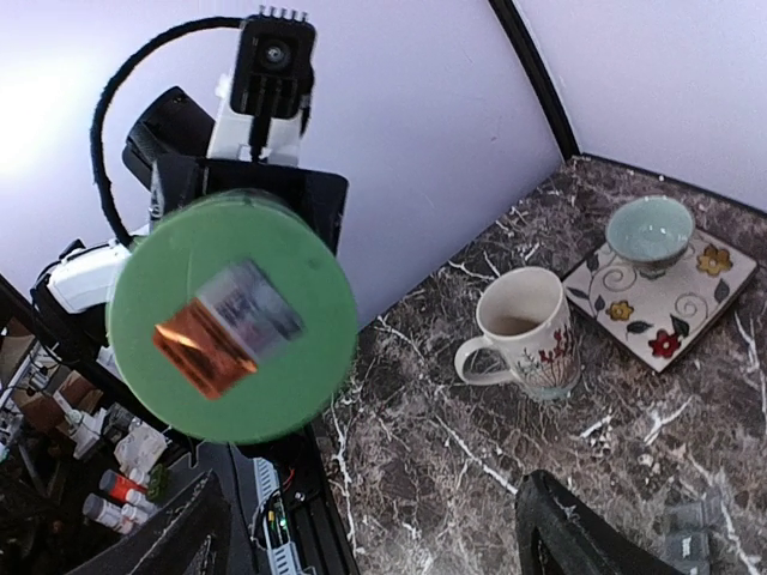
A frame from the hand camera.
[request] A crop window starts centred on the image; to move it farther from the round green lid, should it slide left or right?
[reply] right
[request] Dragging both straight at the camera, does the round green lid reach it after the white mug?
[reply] no
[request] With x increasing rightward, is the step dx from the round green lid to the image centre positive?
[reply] yes
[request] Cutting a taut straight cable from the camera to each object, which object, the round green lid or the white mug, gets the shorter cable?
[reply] the round green lid
